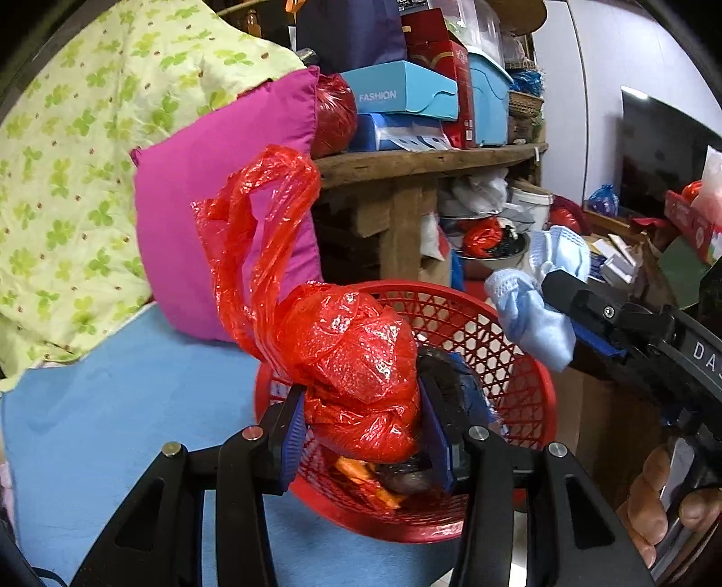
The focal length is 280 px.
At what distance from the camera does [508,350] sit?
0.246 meters

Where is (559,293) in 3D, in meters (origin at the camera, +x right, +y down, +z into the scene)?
(0.101, -0.008, 0.115)

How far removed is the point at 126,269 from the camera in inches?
25.52

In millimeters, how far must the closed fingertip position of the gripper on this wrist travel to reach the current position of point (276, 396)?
101

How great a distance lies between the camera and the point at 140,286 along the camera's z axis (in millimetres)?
675

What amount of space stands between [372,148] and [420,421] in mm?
507

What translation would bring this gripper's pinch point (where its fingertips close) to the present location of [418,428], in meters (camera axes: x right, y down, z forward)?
(0.023, 0.011, -0.030)

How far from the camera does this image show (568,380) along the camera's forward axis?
528mm

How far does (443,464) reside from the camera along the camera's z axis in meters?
0.068

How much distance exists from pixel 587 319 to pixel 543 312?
0.083 ft

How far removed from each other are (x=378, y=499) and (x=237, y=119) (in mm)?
425

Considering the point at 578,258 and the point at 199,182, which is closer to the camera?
the point at 578,258

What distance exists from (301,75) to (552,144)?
2186mm

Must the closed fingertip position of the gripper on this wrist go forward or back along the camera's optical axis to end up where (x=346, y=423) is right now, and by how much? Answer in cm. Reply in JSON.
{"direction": "back", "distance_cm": 3.4}

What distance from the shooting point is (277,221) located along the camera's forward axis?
8.4cm

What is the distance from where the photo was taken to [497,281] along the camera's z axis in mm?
130

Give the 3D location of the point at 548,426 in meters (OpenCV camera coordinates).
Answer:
(0.144, 0.089, 0.162)

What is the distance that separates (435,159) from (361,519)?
23.19 inches

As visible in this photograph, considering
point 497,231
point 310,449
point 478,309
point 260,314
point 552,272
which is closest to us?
point 260,314

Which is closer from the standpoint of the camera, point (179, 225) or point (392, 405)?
point (392, 405)

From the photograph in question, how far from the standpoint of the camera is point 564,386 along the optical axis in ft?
1.702

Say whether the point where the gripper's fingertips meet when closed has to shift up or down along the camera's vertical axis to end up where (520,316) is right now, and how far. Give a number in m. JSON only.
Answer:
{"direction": "up", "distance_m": 0.031}

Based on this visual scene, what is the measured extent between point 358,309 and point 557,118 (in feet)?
7.783

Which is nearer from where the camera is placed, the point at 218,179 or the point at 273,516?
the point at 273,516

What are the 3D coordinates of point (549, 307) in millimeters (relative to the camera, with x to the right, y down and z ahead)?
(98, -1, 120)

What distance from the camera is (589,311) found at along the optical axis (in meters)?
0.101

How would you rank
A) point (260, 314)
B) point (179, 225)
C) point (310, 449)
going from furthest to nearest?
point (179, 225) → point (310, 449) → point (260, 314)
